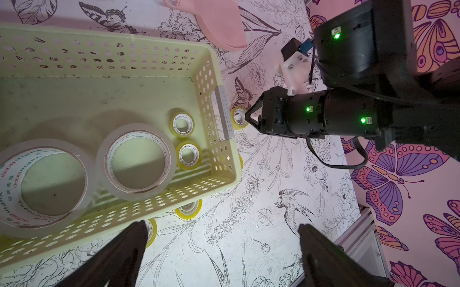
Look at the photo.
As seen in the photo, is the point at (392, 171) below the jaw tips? no
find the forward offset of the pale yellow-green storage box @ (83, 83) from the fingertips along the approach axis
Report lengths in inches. 7.5 in
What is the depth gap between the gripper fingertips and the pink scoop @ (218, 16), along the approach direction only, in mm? 388 mm
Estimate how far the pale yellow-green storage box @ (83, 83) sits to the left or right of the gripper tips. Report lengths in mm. left 208 mm
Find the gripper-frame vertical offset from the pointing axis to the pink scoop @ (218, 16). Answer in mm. up 160 mm
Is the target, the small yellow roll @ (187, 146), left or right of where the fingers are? left
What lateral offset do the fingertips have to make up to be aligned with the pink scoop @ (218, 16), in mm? left 10 mm
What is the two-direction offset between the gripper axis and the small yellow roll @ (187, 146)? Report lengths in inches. left 2.5 in / down 1.9 in
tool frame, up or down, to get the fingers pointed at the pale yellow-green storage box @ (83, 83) up
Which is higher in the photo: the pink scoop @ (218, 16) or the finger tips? the pink scoop @ (218, 16)
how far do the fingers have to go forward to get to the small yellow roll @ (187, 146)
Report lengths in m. 0.190 m
